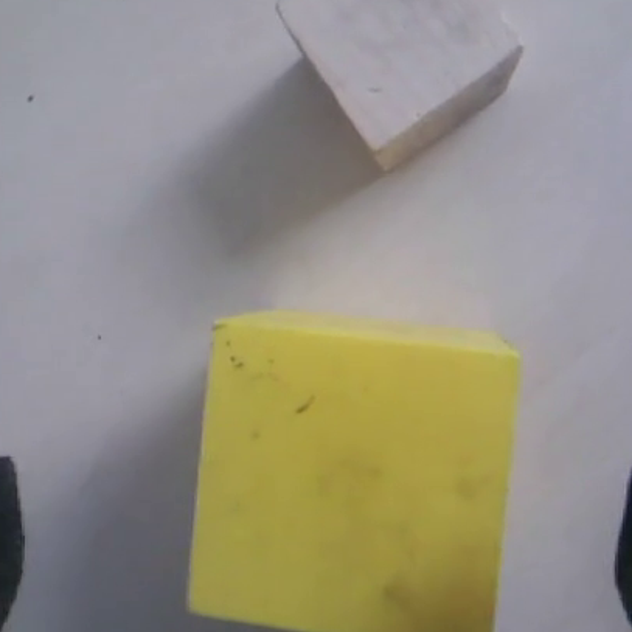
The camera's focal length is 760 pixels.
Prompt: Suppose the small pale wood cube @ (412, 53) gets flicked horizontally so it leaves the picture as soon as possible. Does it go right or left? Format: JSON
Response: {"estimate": "right"}

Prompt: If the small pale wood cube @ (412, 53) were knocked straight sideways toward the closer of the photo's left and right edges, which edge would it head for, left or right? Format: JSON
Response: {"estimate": "right"}

